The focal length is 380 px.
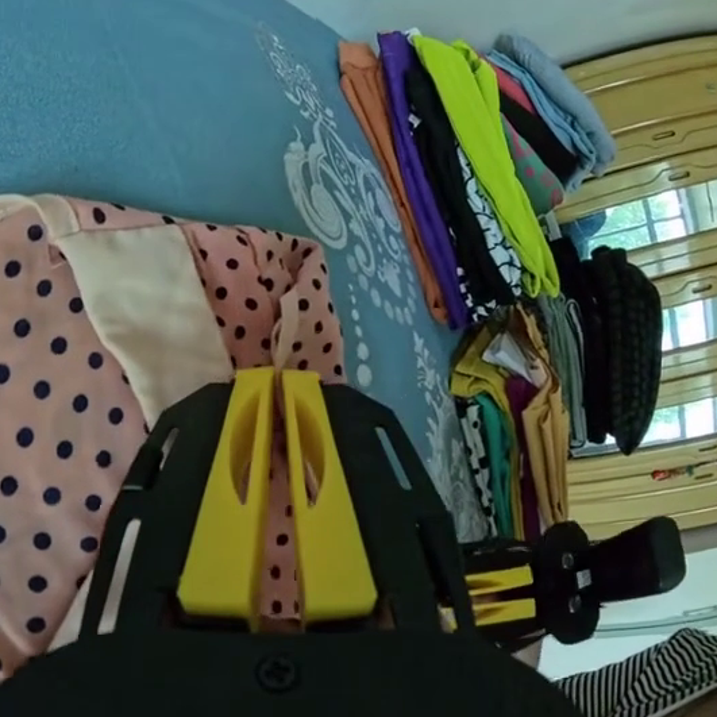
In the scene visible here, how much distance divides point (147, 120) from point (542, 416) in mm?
637

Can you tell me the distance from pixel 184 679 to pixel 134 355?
15.7 cm

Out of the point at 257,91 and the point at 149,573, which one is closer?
the point at 149,573

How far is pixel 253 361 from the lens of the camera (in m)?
0.239

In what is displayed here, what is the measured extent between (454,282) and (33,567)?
0.582 meters

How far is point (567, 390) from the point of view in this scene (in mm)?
986

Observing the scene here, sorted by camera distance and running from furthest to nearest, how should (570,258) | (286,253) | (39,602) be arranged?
(570,258)
(286,253)
(39,602)

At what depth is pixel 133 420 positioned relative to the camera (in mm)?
164

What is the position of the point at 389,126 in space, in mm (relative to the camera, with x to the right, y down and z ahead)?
(62, -362, 542)

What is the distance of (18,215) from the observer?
4.77 inches

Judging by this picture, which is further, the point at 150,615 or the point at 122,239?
the point at 122,239

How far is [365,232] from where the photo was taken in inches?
18.26

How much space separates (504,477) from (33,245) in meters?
0.704

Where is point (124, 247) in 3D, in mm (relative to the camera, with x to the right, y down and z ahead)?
(-114, -58, 162)

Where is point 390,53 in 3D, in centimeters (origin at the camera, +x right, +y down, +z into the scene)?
(7.1, -45.5, 47.3)

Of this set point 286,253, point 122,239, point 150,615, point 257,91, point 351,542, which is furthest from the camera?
point 257,91

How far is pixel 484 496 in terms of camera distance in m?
0.645

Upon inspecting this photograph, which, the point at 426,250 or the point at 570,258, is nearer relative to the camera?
the point at 426,250

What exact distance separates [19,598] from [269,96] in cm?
46.3

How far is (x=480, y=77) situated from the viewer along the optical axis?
1.700 feet

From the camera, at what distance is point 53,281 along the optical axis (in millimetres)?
138

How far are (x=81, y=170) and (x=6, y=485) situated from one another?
16.9 centimetres

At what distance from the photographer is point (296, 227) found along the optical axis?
1.099ft
